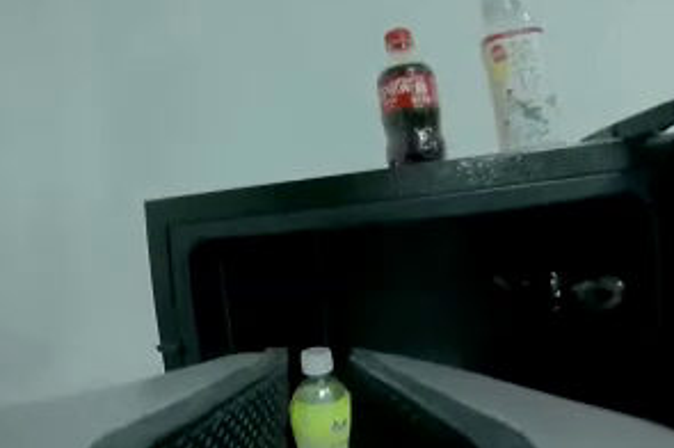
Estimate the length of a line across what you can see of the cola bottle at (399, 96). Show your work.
Actual size ≈ 5.6 cm
Edge pixels: (379, 99), (436, 92)
Apparent size = √((436 − 379)² + (99 − 92)²) = 57 px
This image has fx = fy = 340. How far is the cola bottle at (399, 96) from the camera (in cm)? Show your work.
Distance from the camera = focal length × actual size ÷ apparent size = 340 × 5.6 ÷ 57 = 33.4 cm
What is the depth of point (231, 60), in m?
0.67
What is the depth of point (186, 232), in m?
0.24
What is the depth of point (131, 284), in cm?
67.4
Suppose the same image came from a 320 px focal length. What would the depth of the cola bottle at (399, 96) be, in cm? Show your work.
Distance from the camera = focal length × actual size ÷ apparent size = 320 × 5.6 ÷ 57 = 31.4 cm
